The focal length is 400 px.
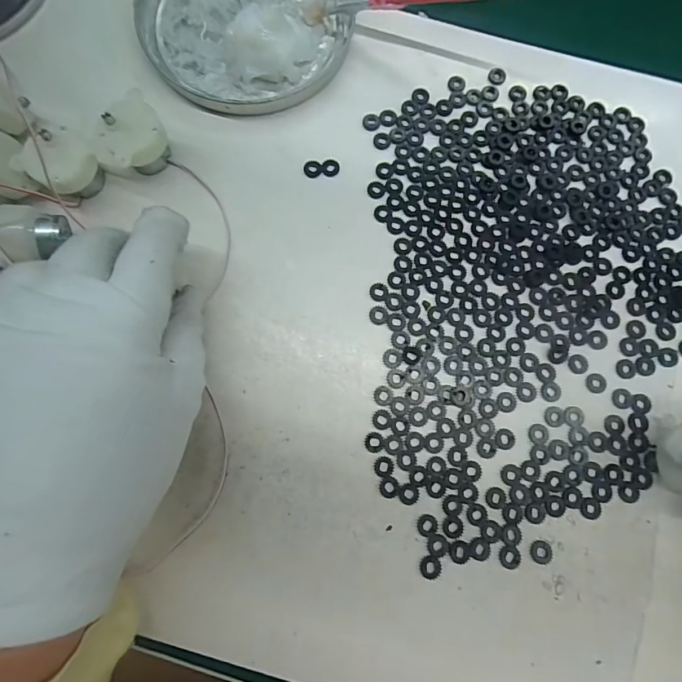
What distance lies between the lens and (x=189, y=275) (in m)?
0.209

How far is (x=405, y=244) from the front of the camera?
23.0 centimetres

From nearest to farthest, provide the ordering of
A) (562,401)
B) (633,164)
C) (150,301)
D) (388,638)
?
(150,301)
(388,638)
(562,401)
(633,164)

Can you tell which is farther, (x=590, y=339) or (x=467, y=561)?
(x=590, y=339)

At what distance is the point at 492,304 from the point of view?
22.5 cm

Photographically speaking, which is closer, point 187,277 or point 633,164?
point 187,277

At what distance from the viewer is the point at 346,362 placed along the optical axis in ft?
0.713

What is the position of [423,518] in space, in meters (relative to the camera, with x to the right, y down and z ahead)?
(0.042, 0.090, 0.202)

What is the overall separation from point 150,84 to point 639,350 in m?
0.321

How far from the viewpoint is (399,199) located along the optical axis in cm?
23.4

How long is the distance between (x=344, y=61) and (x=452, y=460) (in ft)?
0.809

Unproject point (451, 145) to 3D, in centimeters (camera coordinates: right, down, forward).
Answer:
(6.6, -11.8, 24.1)

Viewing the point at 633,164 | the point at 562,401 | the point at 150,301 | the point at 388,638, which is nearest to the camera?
the point at 150,301

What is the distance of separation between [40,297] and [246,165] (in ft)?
0.451

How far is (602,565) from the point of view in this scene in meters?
0.200

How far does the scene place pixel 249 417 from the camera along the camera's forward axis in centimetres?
20.9

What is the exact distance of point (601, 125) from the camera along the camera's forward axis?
0.803 feet

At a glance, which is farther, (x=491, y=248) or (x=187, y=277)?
(x=491, y=248)

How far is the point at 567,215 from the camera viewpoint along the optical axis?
234 millimetres

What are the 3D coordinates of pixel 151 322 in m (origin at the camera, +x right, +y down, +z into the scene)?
(-0.071, -0.007, 0.149)

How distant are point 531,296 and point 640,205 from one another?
8.9 centimetres

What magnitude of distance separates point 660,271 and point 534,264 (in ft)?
0.241

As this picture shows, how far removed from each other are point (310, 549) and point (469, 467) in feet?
0.297
